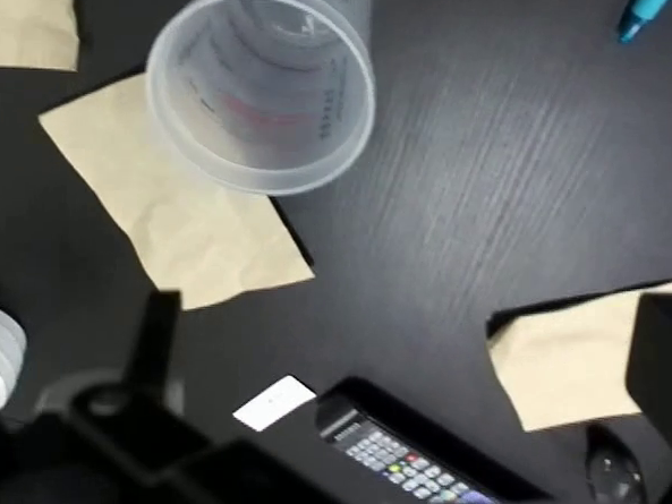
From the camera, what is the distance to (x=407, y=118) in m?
0.456

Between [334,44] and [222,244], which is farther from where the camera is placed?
[222,244]

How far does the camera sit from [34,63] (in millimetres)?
458

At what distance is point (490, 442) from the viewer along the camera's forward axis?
637mm

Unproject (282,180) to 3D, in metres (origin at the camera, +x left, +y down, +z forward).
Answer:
(0.024, -0.031, 0.360)

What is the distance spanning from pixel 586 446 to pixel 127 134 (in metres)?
0.395

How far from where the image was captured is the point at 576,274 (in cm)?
51.4

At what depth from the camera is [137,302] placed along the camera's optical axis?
1.942 ft

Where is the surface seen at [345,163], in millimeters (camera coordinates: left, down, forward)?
(-3, -36, 343)

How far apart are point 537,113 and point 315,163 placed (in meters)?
0.147

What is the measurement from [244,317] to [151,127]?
16.4cm

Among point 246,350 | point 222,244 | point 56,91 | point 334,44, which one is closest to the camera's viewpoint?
point 334,44

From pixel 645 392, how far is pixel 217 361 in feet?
1.594

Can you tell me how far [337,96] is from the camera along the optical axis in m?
0.384

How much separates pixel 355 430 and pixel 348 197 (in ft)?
0.718

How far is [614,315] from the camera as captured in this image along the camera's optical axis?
532 millimetres

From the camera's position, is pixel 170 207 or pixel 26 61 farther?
pixel 170 207

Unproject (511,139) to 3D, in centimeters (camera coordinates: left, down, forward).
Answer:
(-9.3, -6.0, 45.7)

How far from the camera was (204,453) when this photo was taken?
0.317ft

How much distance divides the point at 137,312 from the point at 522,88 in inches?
12.50

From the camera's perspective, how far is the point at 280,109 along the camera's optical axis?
1.297ft

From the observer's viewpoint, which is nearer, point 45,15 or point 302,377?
point 45,15

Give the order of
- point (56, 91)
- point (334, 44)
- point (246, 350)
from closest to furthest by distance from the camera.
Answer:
point (334, 44), point (56, 91), point (246, 350)
